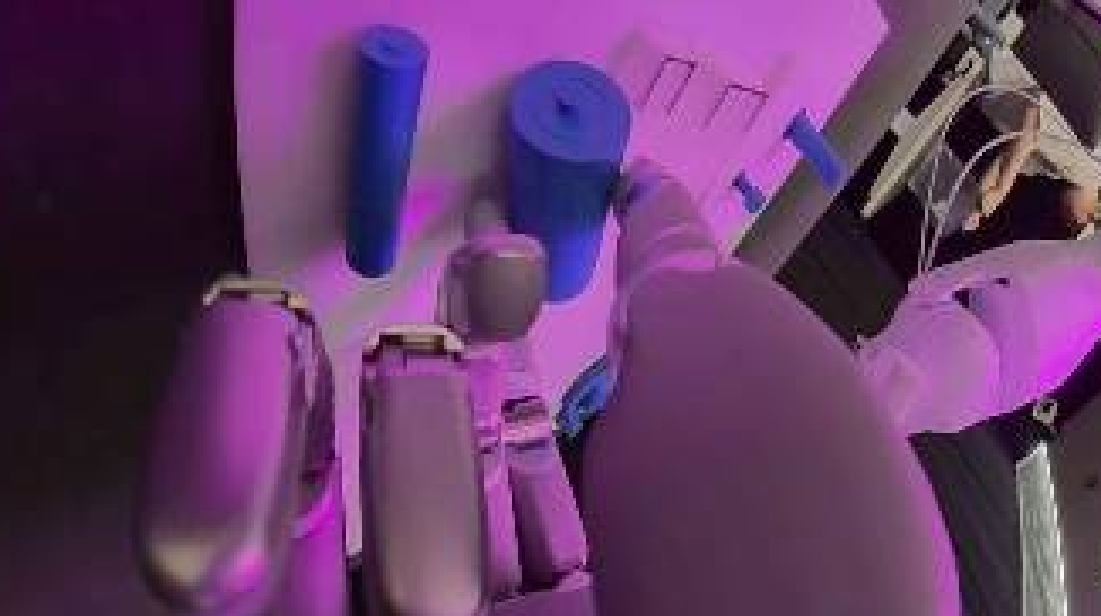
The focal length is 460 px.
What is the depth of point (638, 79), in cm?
13.7
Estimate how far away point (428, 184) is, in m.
0.121
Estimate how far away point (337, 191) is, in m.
0.101
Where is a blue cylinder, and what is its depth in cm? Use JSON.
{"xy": [387, 59], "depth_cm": 7.7}
